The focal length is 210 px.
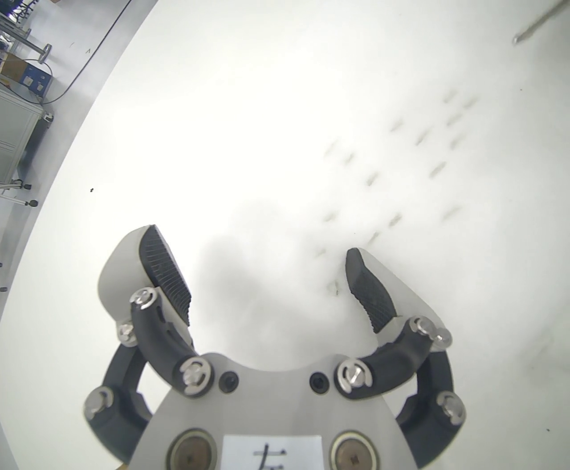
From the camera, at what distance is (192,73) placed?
0.578 ft

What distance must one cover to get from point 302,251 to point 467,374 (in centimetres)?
10.0

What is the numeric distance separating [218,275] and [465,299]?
0.14 m

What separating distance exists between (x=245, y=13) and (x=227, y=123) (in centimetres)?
10.2

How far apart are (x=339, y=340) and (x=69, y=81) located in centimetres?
320.7

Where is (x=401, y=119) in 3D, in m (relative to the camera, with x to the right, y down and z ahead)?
(0.069, -0.065, 0.115)

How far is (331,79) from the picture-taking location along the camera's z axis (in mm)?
131

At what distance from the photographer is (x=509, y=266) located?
0.09 metres

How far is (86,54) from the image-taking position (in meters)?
1.85

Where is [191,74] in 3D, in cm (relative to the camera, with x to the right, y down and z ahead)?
(-7.3, -14.0, 17.6)

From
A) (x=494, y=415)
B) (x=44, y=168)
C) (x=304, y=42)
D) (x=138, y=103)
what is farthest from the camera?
(x=44, y=168)

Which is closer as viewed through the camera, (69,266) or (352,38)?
(352,38)

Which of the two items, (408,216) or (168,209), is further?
(168,209)

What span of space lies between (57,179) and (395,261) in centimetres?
35.6

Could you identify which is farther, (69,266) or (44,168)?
(44,168)

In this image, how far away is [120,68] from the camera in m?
0.22

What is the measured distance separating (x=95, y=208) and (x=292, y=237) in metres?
0.20

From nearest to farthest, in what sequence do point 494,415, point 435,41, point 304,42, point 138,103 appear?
point 494,415
point 435,41
point 304,42
point 138,103

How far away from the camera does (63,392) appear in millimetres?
189

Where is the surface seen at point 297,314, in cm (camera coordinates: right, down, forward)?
(1.2, 4.5, 12.3)

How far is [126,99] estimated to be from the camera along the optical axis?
0.20 m

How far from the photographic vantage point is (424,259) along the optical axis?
0.10 m

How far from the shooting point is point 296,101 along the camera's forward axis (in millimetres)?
138
